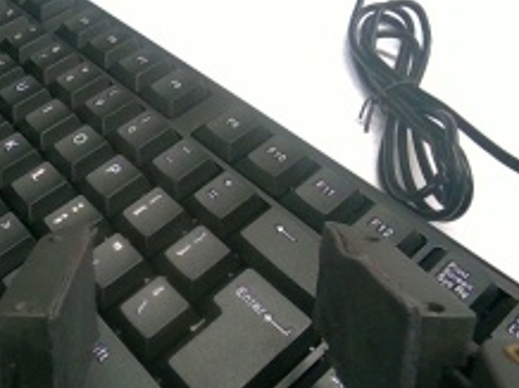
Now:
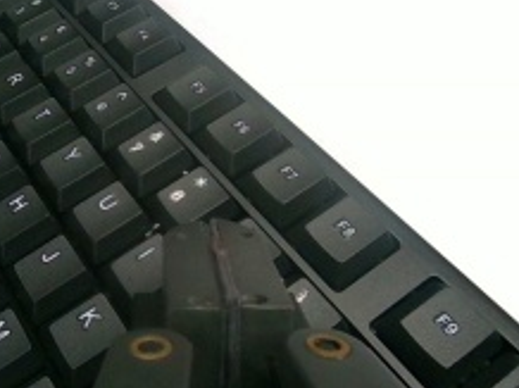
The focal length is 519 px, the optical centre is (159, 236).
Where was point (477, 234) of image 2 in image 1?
[276, 104]
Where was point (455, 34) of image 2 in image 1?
out of view
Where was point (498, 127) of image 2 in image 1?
[294, 46]
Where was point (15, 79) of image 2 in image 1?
out of view
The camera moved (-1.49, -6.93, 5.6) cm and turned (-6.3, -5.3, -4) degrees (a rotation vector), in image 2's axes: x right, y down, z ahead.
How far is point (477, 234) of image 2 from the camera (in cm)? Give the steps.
Same point in image 1: (276, 104)
Lens distortion: small
Corrected for the turn = (276, 104) rotated by (6.3, 5.3, 4) degrees = (344, 48)
Disparity in y = 48 − 234 = -186 px
Pixels from centre = 48 − 236 = -188 px
Depth = (focal length × move down − pixels from centre × move ahead) ÷ disparity = (519 × (-6.93) − (-188) × 5.6) ÷ (-186) = (-3596.67 − (-1052.8)) ÷ (-186) = -2543.87 ÷ (-186) = 13.7 cm
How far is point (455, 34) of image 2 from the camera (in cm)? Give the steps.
Same point in image 1: out of view, so can't triangulate
Depth ≈ 17.2 cm
